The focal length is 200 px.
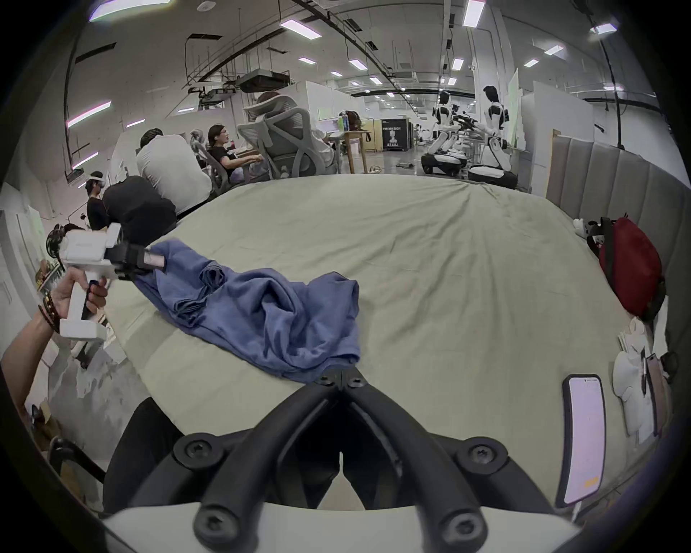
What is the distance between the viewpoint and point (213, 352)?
8.56 inches

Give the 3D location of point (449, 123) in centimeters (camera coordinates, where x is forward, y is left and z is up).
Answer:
(247.7, -171.0, 252.5)

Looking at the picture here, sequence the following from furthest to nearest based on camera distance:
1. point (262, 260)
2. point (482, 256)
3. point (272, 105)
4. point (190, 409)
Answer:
point (272, 105) → point (262, 260) → point (482, 256) → point (190, 409)

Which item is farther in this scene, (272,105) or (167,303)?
(272,105)

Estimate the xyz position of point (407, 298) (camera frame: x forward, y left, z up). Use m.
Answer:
(0.268, -0.084, -0.030)

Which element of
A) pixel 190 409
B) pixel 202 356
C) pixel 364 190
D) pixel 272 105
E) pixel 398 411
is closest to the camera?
pixel 398 411

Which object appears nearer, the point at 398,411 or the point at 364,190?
the point at 398,411

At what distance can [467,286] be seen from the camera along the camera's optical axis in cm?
27.1

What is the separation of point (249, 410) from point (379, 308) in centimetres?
19.2

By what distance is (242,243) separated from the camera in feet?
1.520

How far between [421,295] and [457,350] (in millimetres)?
95

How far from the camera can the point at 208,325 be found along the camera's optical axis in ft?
0.762

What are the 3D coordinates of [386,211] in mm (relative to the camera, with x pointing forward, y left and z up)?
(522, -109, 174)

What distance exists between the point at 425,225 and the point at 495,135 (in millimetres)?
2720

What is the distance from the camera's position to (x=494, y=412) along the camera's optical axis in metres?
0.132

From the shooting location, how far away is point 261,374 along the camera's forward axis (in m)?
0.194

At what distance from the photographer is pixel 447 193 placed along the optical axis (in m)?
0.636

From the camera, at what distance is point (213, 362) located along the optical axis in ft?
0.675

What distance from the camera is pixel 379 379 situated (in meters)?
0.185

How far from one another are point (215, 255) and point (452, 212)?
24.73 inches

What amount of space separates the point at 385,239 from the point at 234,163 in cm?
175.6

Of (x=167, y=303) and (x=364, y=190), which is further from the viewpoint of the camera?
(x=364, y=190)

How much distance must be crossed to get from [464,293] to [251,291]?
0.287 metres
